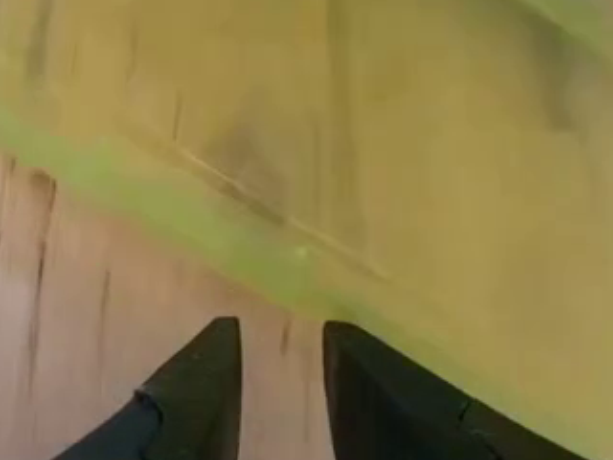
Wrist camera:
Q1. Determine the lateral and vertical displacement of the end effector required to align it with the yellow-green translucent box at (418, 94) in the gripper's frame.
A1. Just 39 millimetres right and 35 millimetres up.

Q2. What's the camera depth reading for the yellow-green translucent box?
A2. Approximately 171 millimetres.

